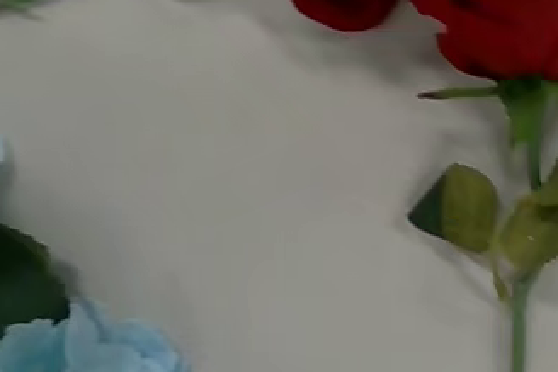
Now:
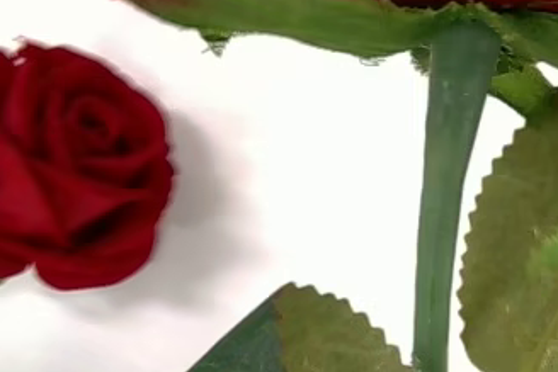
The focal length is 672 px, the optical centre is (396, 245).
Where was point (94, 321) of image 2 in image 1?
[299, 65]
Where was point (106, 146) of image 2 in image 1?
out of view
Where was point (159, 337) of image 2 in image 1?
[354, 102]
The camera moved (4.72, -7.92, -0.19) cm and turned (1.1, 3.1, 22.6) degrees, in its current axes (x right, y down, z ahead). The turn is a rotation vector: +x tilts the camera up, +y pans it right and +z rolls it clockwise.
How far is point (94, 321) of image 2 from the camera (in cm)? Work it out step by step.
In image 1: (299, 65)
Lens distortion: small
With the camera's turn undone = (299, 65) rotated by (-1.1, -3.1, -22.6) degrees = (203, 135)
Parallax in y = 135 - 321 = -186 px
Pixels from centre = 135 - 245 = -110 px
Depth = (focal length · move down - pixels from centre · move ahead) / parallax = (672 · (-7.92) - (-110) · (-0.19)) / (-186) = (-5322.24 - 20.9) / (-186) = -5343.14 / (-186) = 28.7 cm
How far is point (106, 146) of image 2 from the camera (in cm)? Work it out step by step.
In image 1: out of view, so can't triangulate
Estimated depth ≈ 22.8 cm
